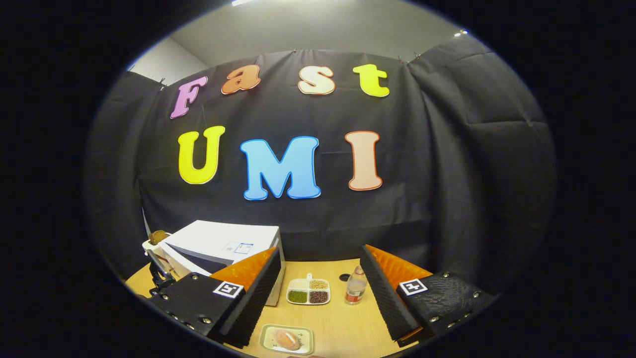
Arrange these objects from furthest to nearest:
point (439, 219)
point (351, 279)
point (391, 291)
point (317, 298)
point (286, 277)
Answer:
point (439, 219) → point (286, 277) → point (317, 298) → point (351, 279) → point (391, 291)

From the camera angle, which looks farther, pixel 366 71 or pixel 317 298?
pixel 366 71

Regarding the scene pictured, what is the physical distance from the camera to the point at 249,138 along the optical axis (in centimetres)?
64.8

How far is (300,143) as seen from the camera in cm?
68.3

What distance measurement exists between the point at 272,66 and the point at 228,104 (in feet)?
1.159

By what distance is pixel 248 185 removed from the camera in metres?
0.665

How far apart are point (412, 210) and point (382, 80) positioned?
2.791 ft

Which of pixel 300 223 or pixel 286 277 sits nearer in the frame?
pixel 286 277

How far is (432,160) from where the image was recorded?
68.7 cm

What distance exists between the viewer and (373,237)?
709mm

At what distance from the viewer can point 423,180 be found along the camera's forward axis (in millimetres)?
706

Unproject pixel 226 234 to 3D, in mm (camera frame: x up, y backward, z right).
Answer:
(-217, -478, -336)

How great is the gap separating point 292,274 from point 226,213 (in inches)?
17.28

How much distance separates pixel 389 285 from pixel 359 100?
84.6cm

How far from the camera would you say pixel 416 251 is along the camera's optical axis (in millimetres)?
707

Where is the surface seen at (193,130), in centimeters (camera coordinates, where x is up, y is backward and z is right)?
(30.1, -57.4, -63.8)

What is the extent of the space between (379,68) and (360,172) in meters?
0.774

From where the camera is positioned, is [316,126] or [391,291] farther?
[316,126]

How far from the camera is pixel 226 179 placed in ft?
2.120

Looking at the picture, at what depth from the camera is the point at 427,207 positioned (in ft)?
2.318

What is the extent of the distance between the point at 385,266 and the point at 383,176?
2.223ft

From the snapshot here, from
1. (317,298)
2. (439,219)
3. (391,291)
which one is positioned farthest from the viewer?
(439,219)

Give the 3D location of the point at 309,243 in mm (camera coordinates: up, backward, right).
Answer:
(-329, -697, -43)
